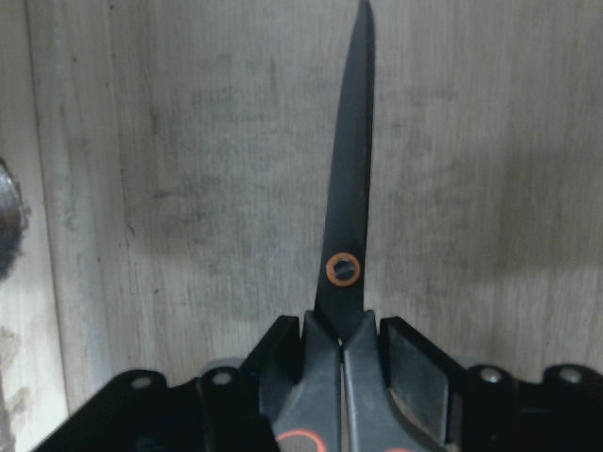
Calculate the distance from the surface at (x=89, y=90) to the surface at (x=8, y=150). -> 1.6 inches
Calculate the distance from the surface at (x=46, y=382) to the surface at (x=38, y=82). -> 3.9 inches
Calculate the distance from the surface at (x=185, y=169) to the surface at (x=504, y=34). -> 5.3 inches
Does the camera see the surface at (x=185, y=169) at a greater distance than the surface at (x=46, y=382)? -> yep
Where along the depth axis is the surface at (x=244, y=209), counting from the camera? -> 7.2 inches
